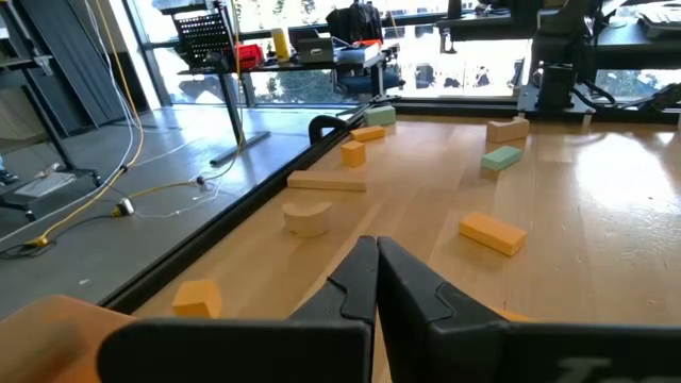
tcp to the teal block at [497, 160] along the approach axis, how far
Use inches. 15 in
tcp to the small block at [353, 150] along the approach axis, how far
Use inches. 18 in
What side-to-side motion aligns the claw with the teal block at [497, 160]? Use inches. 8 in right
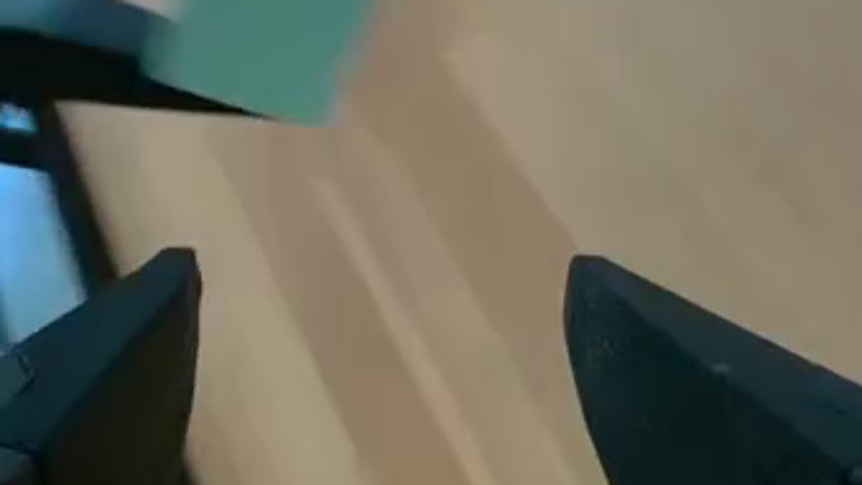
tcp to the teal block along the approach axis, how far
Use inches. 2 in
